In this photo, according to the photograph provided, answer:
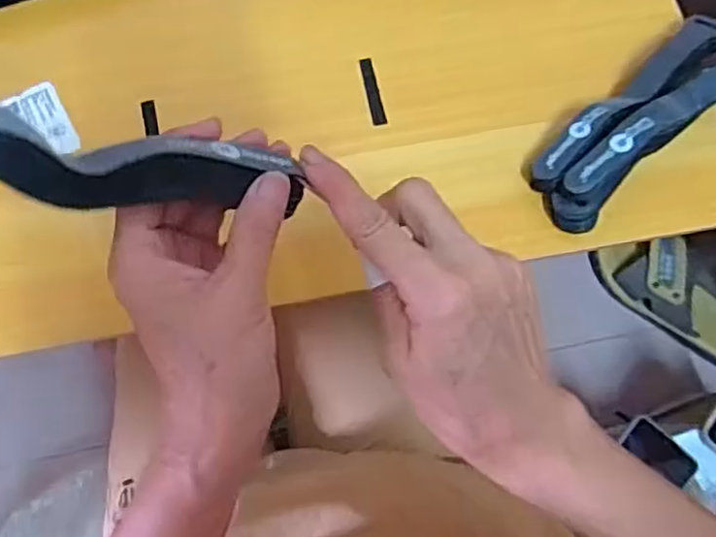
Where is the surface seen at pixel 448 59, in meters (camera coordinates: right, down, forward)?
(0.072, -0.173, 0.537)

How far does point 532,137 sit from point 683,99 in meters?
0.103

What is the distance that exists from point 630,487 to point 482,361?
0.100 metres

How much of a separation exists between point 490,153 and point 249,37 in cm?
22.0

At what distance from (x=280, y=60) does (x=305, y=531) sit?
35.2cm

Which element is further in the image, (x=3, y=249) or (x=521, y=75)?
(x=521, y=75)

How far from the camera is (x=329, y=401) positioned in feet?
1.768

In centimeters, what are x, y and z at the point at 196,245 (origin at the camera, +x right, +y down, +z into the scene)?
(-7.0, -1.0, 27.8)

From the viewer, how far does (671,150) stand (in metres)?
0.523

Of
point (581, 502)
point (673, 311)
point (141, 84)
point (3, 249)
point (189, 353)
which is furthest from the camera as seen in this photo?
point (673, 311)

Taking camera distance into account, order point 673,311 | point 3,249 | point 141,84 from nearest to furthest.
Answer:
point 3,249 → point 141,84 → point 673,311

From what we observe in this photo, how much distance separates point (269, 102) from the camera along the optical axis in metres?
0.530

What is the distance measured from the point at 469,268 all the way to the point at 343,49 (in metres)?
0.327

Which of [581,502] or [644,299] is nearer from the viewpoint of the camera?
[581,502]

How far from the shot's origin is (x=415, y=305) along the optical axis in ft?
0.881

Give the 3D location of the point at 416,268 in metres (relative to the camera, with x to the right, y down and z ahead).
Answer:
(0.021, -0.001, 0.266)

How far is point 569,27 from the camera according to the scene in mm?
533

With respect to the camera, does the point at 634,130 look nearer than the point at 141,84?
Yes

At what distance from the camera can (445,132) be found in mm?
539

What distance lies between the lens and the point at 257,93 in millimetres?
529

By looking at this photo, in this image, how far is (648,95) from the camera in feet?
1.584

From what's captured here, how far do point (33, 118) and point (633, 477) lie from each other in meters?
0.412

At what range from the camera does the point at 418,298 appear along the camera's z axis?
267mm
